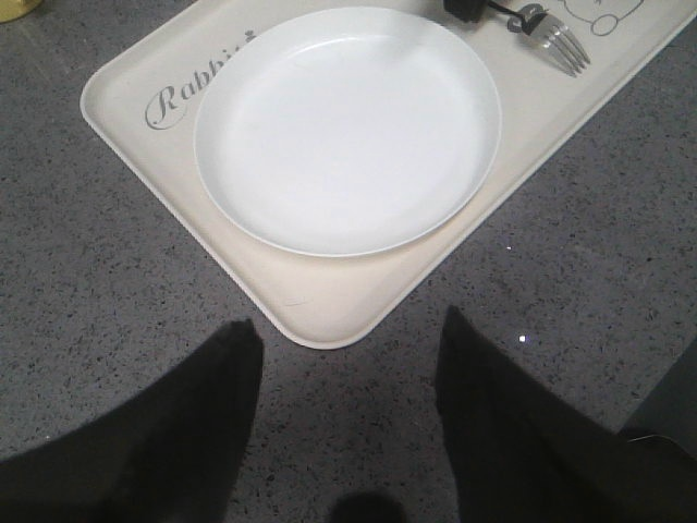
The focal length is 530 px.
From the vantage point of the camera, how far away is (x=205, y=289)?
30.3 cm

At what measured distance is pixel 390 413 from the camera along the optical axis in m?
0.262

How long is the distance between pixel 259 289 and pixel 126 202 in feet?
0.364

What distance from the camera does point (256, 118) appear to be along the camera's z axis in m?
0.351

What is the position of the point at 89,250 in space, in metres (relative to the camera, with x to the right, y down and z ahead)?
(-0.156, 0.008, 0.324)

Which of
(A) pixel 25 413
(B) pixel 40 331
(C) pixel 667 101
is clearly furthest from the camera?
(C) pixel 667 101

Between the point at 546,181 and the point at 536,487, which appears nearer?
the point at 536,487

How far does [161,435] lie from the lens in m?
0.073

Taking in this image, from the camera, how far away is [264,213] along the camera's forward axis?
1.039 feet

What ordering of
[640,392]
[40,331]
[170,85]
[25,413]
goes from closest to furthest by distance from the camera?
[640,392]
[25,413]
[40,331]
[170,85]

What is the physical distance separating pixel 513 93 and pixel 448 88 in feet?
0.136

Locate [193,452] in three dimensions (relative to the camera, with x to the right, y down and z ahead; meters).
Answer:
(-0.024, 0.034, 0.084)

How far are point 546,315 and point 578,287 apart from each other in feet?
0.078

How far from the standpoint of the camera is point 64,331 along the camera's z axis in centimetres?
30.2

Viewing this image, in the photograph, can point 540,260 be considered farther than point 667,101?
No

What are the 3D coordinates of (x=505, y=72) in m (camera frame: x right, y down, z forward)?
(0.102, -0.107, 0.350)

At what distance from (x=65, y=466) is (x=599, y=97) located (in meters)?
0.346

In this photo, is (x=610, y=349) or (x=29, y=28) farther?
(x=29, y=28)

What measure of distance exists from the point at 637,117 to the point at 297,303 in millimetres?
231

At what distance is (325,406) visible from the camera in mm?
267

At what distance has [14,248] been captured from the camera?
0.330 metres

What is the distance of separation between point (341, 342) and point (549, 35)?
0.793ft

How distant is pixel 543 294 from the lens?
281mm
